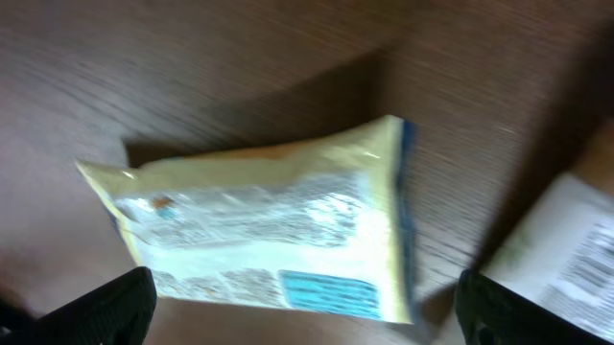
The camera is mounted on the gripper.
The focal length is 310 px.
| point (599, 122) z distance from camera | 0.15 meters |
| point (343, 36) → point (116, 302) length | 0.15 meters |
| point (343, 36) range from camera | 0.16 meters |
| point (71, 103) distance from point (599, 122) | 0.33 meters |
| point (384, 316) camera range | 0.18 meters |
